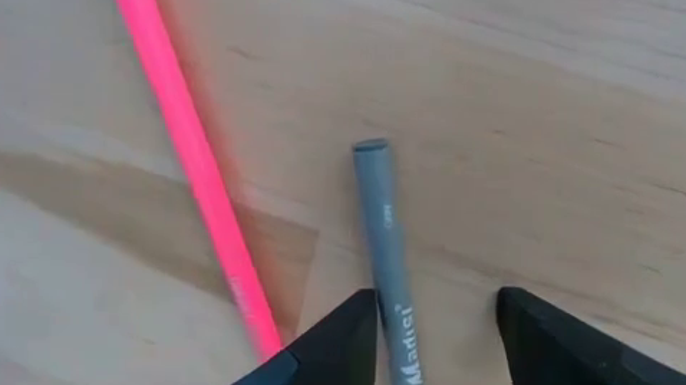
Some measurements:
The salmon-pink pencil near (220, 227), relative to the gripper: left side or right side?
left
